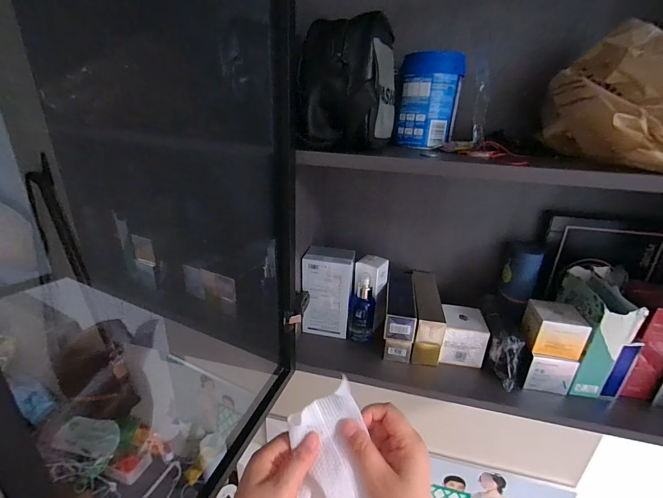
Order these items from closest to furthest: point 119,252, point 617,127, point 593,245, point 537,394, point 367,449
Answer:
1. point 367,449
2. point 617,127
3. point 537,394
4. point 593,245
5. point 119,252

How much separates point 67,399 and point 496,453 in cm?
150.5

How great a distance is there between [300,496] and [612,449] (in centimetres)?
157.0

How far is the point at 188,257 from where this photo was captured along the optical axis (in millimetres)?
755

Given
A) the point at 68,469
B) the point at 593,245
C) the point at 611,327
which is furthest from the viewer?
the point at 68,469

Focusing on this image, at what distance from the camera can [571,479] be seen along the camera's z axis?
0.88m

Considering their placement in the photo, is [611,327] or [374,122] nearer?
[374,122]

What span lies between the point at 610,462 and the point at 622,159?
1485mm

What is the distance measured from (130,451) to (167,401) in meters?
0.31

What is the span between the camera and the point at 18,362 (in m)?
1.16

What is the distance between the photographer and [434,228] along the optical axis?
2.388 ft

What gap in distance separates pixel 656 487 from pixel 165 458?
178.0cm

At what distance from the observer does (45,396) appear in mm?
1233

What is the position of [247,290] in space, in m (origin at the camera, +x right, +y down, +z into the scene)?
(-0.178, 0.087, 0.679)

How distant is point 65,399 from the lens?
1.18 m

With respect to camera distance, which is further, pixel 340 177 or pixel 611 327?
pixel 340 177

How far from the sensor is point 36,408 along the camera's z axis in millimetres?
1190

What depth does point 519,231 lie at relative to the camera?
0.64 m

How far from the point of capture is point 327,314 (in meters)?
0.63

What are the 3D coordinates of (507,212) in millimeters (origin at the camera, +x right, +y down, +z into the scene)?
(357, -74, 646)

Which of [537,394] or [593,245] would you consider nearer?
[537,394]

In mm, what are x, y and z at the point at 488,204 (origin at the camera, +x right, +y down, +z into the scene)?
(328, -94, 667)

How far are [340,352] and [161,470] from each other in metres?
1.02
